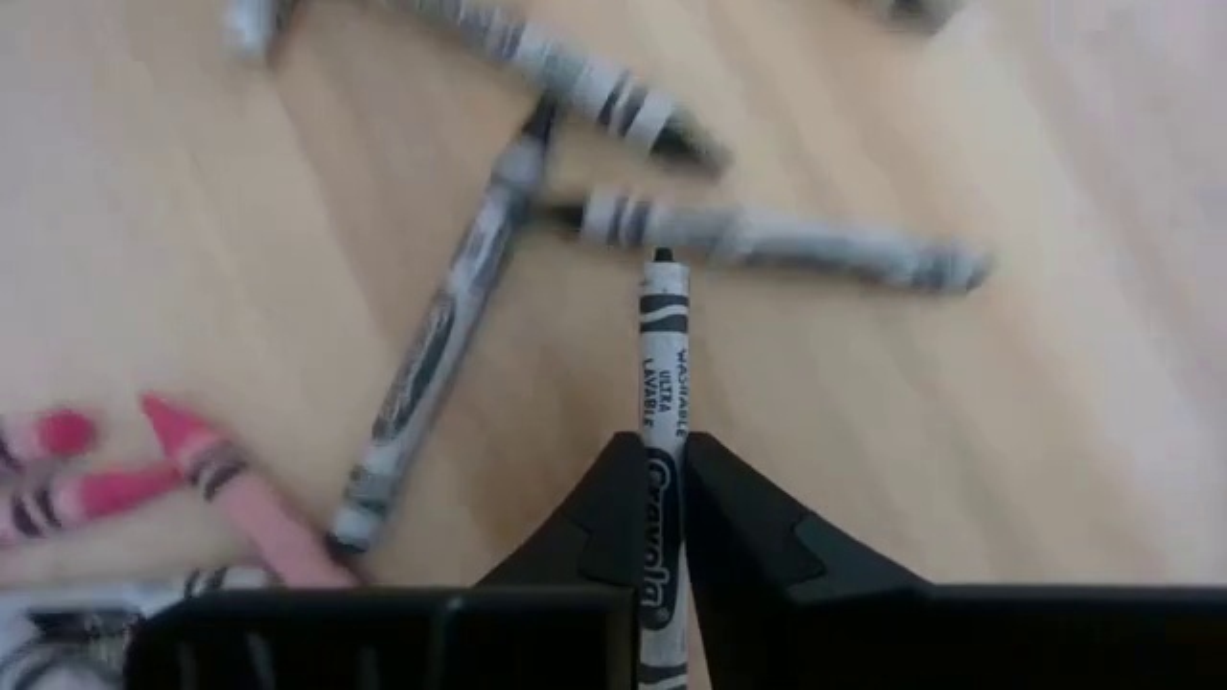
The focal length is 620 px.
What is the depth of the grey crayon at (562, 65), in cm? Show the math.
Physical span: about 1.1 cm
Endpoints: (547, 93), (574, 46)
Span in the image = sqrt((574 - 547)^2 + (93 - 46)^2) = 54 px
Distance = focal length * physical span / span in the image = 620 * 1.1 / 54 = 12.6 cm
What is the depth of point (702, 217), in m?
0.128
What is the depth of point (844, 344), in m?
0.128
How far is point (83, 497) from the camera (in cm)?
10.8
